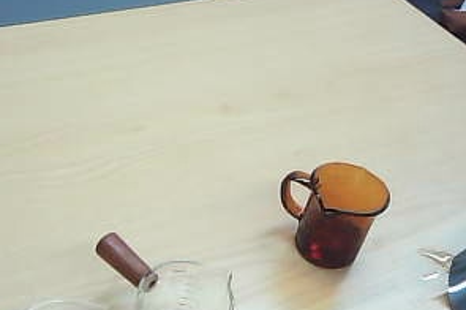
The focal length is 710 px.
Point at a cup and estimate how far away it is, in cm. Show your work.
Location: (348, 196)
Edge pixels: (327, 163), (351, 263)
Span in pixels = √((351 − 327)² + (263 − 163)²) = 103 px
Real span ≈ 7.8 cm
Depth = focal length × real span ÷ span in pixels = 710 × 7.8 ÷ 103 = 53.8 cm
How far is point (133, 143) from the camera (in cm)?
62.4
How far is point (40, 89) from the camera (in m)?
0.66
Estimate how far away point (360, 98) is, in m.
0.73
